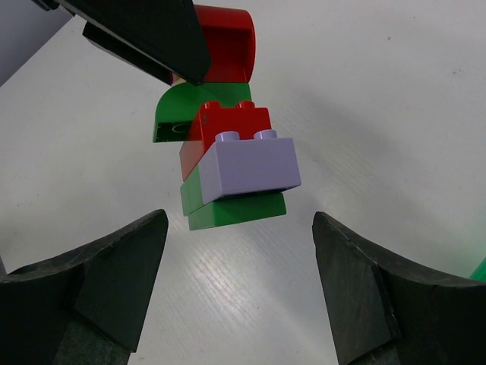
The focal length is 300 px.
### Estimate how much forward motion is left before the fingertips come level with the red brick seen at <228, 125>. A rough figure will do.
15 millimetres.

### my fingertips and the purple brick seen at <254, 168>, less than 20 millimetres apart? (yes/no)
No.

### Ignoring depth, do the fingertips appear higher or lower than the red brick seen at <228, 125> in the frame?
Lower.

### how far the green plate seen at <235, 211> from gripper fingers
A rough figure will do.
33 millimetres.

